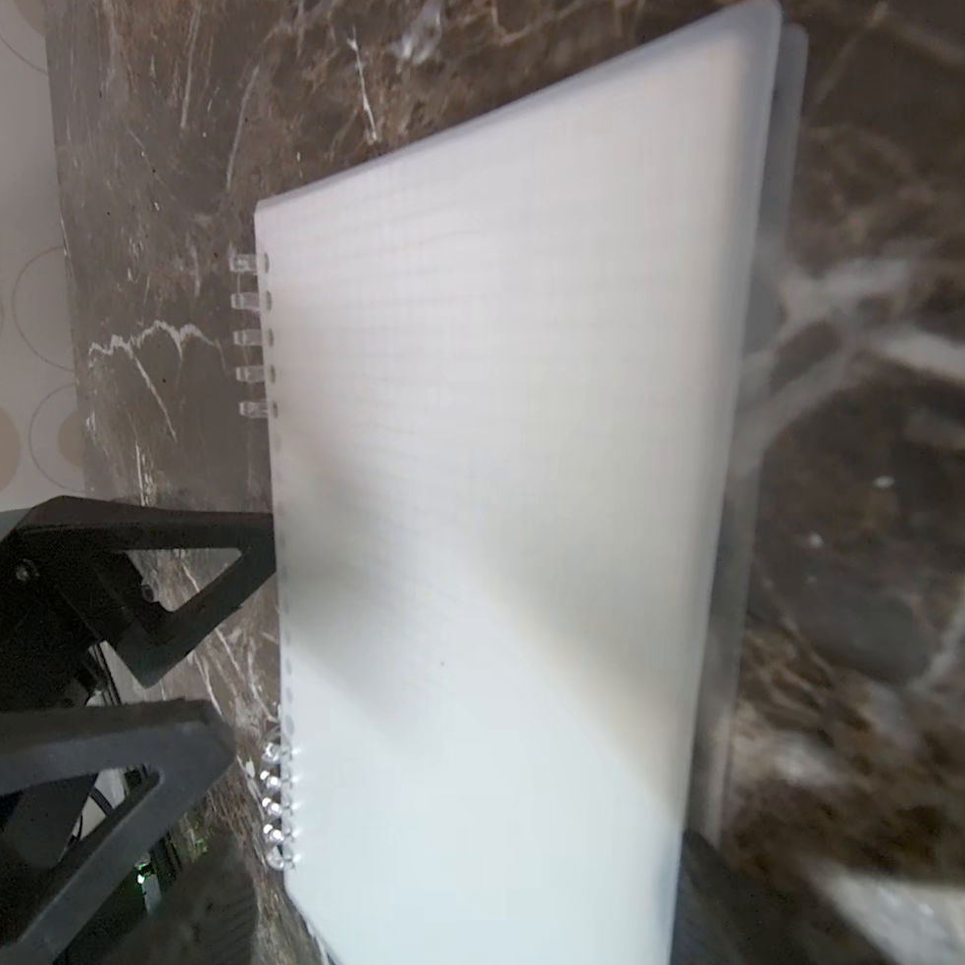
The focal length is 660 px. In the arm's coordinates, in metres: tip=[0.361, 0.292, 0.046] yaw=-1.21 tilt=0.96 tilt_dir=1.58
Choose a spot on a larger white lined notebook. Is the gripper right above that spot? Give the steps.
Larger white lined notebook: pixel (504, 285)
Going straight down, the gripper lands at: (602, 795)
Offset right in the picture ≈ -0.024 m
Offset up in the picture ≈ 0.081 m
Picture right, in the arm's axes = (cos(yaw), sin(yaw)) = (cos(-1.21), sin(-1.21)) = (0.353, -0.936)
Picture up, in the arm's axes = (-sin(yaw), cos(yaw)) = (0.936, 0.353)
Move = offset right × picture right + offset up × picture up = -0.024 × (0.353, -0.936) + 0.081 × (0.936, 0.353) = (0.067, 0.051) m
Target = tip + move = (0.361, 0.292) + (0.067, 0.051) = (0.428, 0.343) m
Distance to move = √(0.067² + 0.051²) = 0.084 m
Lined up (within 0.02 m)? 0.084 ≥ 0.02, so no
